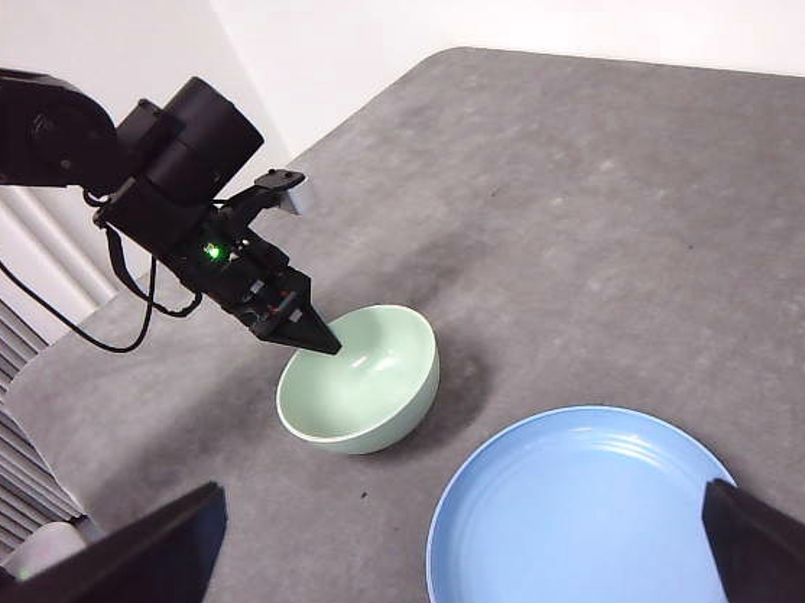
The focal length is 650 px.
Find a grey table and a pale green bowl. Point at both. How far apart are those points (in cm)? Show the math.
Grey table: pixel (642, 219), depth: about 61.8 cm
Pale green bowl: pixel (359, 378), depth: about 56.7 cm
Gap in the image plane: about 30.0 cm
Depth gap = 61.8 - 56.7 = 5.1 cm
Straight-line distance = sqrt(gap in the image plane^2 + depth gap^2) = sqrt(30.0^2 + 5.1^2) = 30.4 cm
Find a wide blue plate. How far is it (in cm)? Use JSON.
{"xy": [581, 550], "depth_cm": 41.5}
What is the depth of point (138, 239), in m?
0.44
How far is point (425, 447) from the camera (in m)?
0.51
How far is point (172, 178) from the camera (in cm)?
42.8
